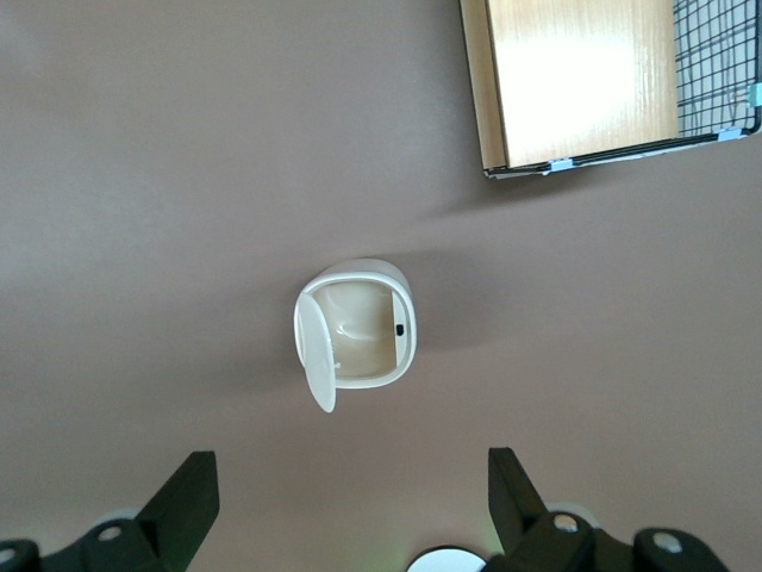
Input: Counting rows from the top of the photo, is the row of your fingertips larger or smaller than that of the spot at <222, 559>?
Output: The row number is smaller for the fingertips.
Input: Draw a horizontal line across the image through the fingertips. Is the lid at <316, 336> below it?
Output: No.
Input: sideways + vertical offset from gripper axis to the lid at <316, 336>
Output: It's 7 cm to the left and 4 cm down in the gripper's frame.
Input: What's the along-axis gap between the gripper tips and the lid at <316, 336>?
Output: That'd be 34 cm.
